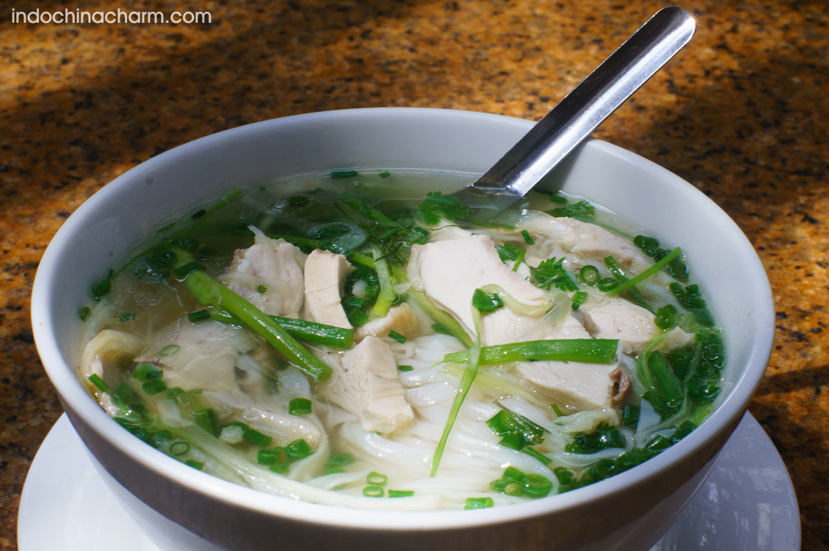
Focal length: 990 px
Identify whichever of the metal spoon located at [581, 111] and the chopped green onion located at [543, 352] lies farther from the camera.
The metal spoon.

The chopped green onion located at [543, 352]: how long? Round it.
Approximately 4 cm.

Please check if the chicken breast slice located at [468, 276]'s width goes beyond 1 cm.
Yes

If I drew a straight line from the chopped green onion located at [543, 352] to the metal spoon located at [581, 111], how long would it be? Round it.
Best guess: 9 cm.

